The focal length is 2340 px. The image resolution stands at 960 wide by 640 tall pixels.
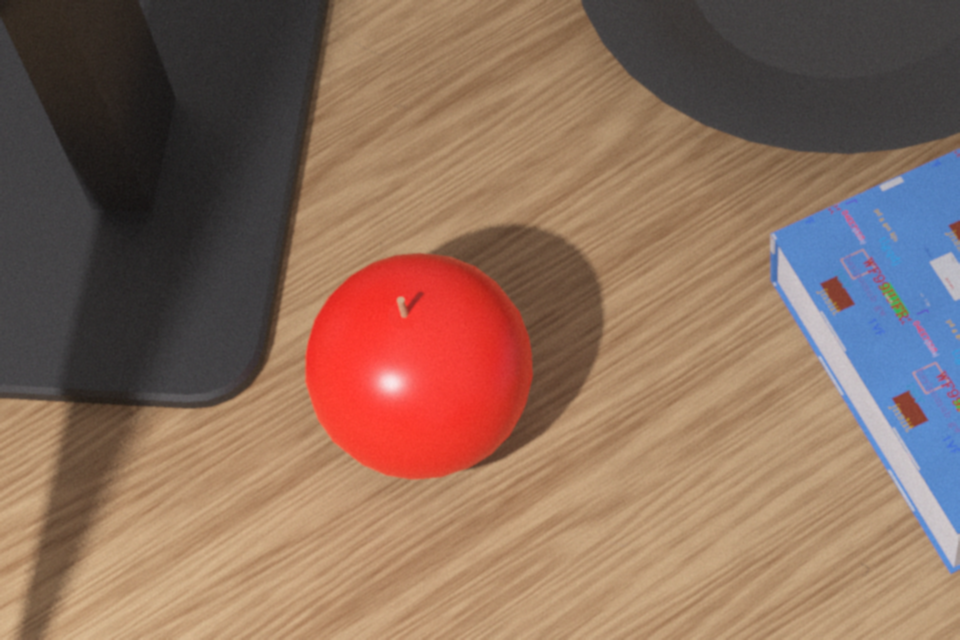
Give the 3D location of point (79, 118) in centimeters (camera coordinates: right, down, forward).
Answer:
(-15.0, -7.6, 87.8)

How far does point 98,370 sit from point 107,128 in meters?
0.093

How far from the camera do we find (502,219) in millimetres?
926

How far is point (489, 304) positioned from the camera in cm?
83.1

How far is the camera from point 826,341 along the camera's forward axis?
867 millimetres

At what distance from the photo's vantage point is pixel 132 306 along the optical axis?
2.994 feet

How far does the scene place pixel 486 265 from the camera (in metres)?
0.916

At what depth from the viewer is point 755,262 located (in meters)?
0.904

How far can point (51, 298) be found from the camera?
0.918 m

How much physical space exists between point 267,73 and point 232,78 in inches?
0.57

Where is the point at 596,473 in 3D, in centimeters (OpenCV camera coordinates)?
(4.3, 5.7, 86.7)

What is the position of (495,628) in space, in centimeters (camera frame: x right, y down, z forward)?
(0.6, 11.1, 84.1)

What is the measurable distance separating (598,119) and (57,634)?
0.295 metres

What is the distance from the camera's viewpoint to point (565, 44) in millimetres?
964

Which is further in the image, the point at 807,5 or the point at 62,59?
the point at 807,5

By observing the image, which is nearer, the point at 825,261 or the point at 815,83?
the point at 825,261

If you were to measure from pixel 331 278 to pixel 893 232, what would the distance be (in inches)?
8.63

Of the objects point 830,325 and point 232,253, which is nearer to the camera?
point 830,325

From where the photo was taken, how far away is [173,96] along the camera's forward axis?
3.135ft

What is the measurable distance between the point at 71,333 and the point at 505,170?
0.183m

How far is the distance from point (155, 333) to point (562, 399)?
0.160 m
